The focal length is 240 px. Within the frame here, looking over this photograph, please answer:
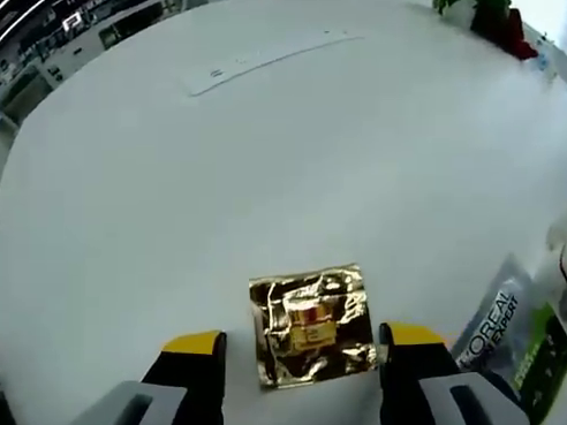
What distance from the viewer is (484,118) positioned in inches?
8.01

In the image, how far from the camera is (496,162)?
169 millimetres

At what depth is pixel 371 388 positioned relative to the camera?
0.100 meters

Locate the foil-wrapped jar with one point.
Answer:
[310, 325]

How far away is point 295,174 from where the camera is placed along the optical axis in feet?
0.564

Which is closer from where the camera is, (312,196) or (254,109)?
(312,196)

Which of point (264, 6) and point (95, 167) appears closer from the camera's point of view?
point (95, 167)

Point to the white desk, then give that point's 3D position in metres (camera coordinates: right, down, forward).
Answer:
[263,146], at (-0.016, -0.052, 0.187)

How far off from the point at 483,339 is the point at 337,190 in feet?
0.475

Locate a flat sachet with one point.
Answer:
[539, 356]

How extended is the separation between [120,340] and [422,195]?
0.768 feet

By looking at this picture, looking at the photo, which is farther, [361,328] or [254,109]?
[254,109]

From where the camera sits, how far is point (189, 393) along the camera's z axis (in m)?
0.056

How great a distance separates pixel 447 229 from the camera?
0.466ft

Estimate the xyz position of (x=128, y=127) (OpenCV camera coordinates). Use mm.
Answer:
(-176, -96, 224)

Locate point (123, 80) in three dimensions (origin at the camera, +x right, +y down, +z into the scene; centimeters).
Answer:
(-27.0, -22.2, 30.0)

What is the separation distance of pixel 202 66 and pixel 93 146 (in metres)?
0.175

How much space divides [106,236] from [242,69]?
0.769 feet

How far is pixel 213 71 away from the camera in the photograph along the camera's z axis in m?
0.262

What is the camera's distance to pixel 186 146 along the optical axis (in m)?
0.196
